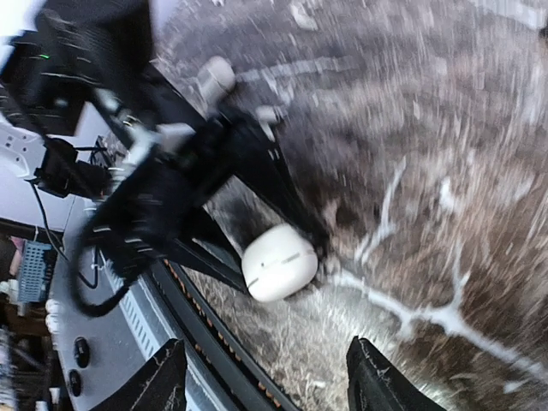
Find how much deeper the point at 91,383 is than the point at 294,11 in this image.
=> 10.8 cm
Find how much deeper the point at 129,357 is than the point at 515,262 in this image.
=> 19.9 cm
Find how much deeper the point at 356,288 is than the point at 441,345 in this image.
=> 4.2 cm
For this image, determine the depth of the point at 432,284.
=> 14.4 cm
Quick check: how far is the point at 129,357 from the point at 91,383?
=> 18.6 cm
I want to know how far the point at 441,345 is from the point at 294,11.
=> 33.5 cm
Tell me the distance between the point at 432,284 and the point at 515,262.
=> 5.0 cm
